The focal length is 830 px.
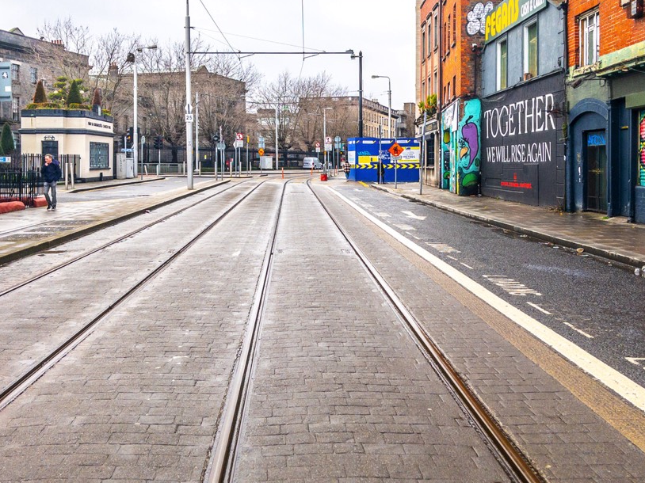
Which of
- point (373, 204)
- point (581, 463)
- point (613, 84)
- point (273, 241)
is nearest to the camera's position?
point (581, 463)

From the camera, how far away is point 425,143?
155 feet

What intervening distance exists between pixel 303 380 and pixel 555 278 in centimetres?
632

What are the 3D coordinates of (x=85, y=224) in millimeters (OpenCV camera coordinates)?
(-5299, -378, 18599)

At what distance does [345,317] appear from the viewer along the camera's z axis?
818 centimetres

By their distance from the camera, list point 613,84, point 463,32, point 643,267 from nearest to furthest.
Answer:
point 643,267 < point 613,84 < point 463,32

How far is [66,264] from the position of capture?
12.4 meters

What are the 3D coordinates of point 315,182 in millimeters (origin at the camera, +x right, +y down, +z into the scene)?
(-428, -3796, 53436)

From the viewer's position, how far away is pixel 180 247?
14488 millimetres

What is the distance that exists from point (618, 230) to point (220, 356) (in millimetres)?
13293

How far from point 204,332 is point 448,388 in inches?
105

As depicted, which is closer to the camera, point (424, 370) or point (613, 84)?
point (424, 370)

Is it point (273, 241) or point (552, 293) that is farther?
point (273, 241)

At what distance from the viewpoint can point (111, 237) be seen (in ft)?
54.2

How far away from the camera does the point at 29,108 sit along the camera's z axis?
147 feet

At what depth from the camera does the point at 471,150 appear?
3451 cm

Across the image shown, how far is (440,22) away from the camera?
39.5 m

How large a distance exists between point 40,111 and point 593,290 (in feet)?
128

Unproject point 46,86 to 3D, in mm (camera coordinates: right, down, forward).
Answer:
(-22182, -12438, 67173)

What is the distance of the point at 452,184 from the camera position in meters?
38.1

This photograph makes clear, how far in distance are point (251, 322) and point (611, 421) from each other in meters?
3.84

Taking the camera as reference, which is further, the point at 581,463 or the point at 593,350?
the point at 593,350

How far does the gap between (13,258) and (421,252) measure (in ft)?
21.6
